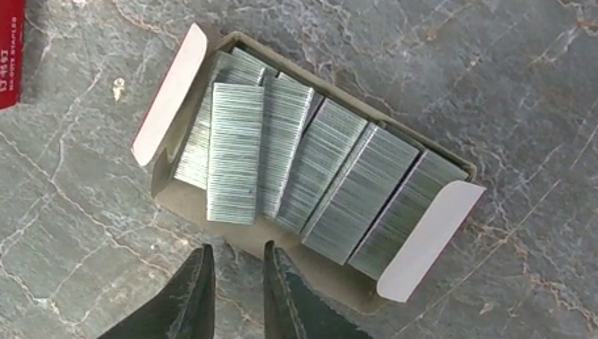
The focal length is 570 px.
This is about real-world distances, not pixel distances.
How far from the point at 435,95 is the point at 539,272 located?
0.06 metres

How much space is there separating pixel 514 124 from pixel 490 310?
0.175ft

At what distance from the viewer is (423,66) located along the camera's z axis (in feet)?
0.49

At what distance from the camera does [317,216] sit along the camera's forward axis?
0.481ft

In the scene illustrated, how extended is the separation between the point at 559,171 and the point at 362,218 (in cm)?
5.4

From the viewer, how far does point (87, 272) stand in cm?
16.0

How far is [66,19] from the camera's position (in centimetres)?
14.3

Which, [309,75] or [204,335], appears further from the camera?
[309,75]

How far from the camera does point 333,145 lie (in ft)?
0.48

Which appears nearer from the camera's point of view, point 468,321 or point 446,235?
point 446,235

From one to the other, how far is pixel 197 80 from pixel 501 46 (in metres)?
0.08

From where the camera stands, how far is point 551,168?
15.5cm

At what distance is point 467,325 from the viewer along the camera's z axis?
166 millimetres

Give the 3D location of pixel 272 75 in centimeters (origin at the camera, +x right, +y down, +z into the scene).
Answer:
(-0.7, -2.3, 14.2)

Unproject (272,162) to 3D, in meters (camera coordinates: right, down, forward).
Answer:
(-0.007, -0.002, 0.145)

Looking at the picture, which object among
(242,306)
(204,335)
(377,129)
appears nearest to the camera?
(204,335)

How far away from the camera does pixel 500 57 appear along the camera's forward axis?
0.15 meters

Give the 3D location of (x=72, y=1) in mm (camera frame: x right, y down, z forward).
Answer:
(-58, -43, 142)

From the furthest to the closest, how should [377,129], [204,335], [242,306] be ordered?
[242,306] > [377,129] > [204,335]

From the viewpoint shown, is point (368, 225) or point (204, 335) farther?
point (368, 225)

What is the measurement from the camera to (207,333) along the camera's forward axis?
4.57 inches

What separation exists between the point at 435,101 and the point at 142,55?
0.251 ft

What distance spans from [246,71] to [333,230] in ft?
0.15
